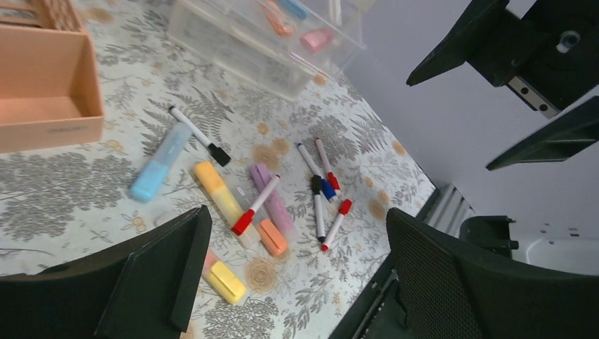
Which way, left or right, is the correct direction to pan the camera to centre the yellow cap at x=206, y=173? left
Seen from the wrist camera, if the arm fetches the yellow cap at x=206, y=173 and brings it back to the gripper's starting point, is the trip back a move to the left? no
